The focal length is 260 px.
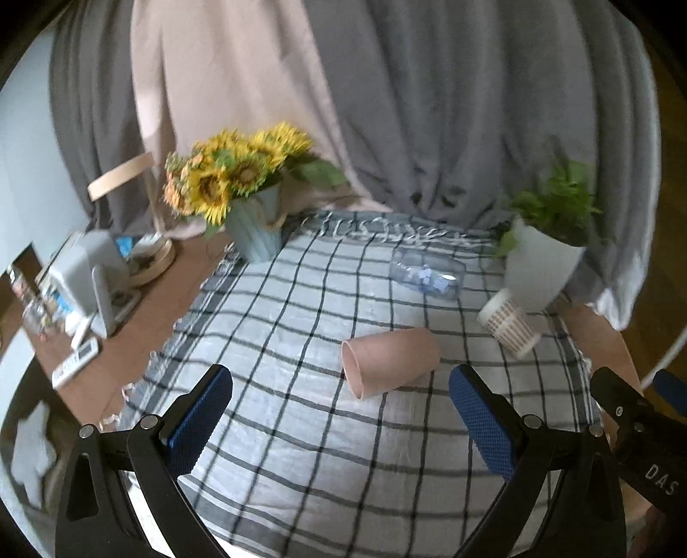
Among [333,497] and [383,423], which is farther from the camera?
[383,423]

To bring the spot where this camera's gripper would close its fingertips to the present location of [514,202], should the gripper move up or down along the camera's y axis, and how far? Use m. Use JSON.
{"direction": "up", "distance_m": 0.166}

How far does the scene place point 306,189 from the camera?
0.54m

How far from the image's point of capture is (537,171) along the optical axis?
0.36 metres

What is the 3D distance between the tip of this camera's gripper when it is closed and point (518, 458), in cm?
9.6

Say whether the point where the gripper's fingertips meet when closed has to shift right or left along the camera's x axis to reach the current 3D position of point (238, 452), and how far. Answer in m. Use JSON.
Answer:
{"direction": "left", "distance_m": 0.118}

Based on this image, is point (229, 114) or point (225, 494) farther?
point (229, 114)

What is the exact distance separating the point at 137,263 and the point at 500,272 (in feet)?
2.64

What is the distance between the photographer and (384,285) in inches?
17.73

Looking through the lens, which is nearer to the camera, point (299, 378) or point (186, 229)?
point (299, 378)

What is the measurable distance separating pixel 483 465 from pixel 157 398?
1.427 ft

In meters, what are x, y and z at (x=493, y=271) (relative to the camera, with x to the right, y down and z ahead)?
(0.307, -0.038, 0.465)

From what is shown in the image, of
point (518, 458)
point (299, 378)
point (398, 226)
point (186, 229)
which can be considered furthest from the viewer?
point (186, 229)

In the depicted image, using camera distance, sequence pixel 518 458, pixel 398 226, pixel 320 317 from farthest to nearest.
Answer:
pixel 398 226 → pixel 320 317 → pixel 518 458

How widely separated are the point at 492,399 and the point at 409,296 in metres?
0.36

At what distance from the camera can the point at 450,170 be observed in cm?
43.8

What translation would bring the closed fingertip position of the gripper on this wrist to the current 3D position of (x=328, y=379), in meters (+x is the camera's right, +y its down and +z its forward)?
(-0.014, 0.078, 0.192)

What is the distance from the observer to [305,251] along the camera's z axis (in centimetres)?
54.5

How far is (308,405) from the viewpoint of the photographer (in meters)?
0.30

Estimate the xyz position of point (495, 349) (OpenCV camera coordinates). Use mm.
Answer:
(229, 86, 334)

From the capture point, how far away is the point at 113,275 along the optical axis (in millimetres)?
377

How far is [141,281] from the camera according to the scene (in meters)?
0.49

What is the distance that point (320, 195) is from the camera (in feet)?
1.84

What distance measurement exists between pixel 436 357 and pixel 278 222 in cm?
36.9

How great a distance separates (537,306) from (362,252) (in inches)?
14.21

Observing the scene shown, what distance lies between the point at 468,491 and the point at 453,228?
486mm

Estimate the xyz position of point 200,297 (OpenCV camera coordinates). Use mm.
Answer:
(-266, 12, 453)
